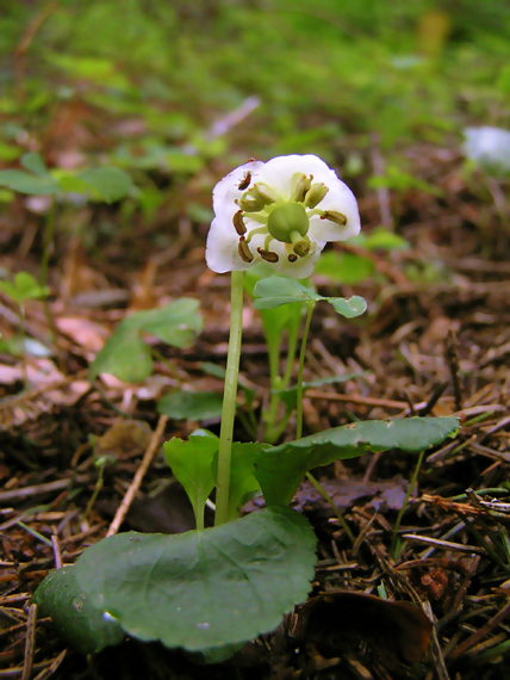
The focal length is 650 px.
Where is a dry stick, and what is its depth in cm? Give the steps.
Pixel: (138, 476)
Endpoints: (111, 535), (167, 415)
Apparent size = √((167 - 111)² + (535 - 415)²) = 132 px
Actual size ≈ 1.8 cm
Distance from the camera = focal length · actual size / apparent size = 650 · 1.8 / 132 = 8.9 cm
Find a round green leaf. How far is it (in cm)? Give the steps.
Pixel: (203, 580)
Endpoints: (88, 594), (312, 563)
Apparent size = √((312 - 88)² + (594 - 563)²) = 226 px
Actual size ≈ 2.3 cm
Distance from the camera = focal length · actual size / apparent size = 650 · 2.3 / 226 = 6.6 cm
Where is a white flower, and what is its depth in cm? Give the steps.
Pixel: (279, 215)
Endpoints: (207, 236), (353, 195)
Apparent size = √((353 - 207)² + (236 - 195)²) = 152 px
Actual size ≈ 1.9 cm
Distance from the camera = focal length · actual size / apparent size = 650 · 1.9 / 152 = 8.1 cm
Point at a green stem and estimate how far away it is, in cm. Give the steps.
Pixel: (229, 400)
Endpoints: (217, 524), (241, 271)
Apparent size = √((241 - 217)² + (524 - 271)²) = 254 px
Actual size ≈ 3.1 cm
Distance from the camera = focal length · actual size / apparent size = 650 · 3.1 / 254 = 7.9 cm
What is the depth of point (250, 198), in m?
0.082
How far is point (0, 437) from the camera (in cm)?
10.2
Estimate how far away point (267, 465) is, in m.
0.074
